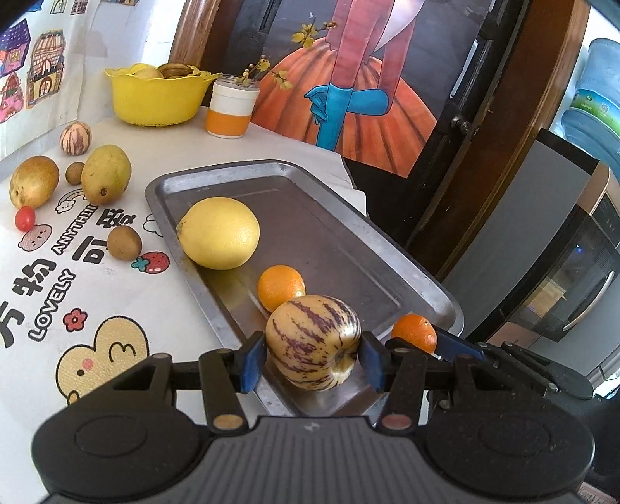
The z-distance from the camera to pixel (303, 359) is five inches.
Pixel (212, 377) is at a depth of three inches.
The distance between the lens and pixel (206, 42) is seventeen inches.
In this image, the depth of pixel (228, 245) is roughly seven inches.
Between pixel (153, 275) and pixel (168, 89), the more distant from the lens is pixel (168, 89).
In camera coordinates, pixel (557, 317) has a depth of twenty-three inches.
From pixel (212, 377) to pixel (228, 245) it is five inches.
Straight-line distance, pixel (303, 359) to pixel (153, 275): five inches.
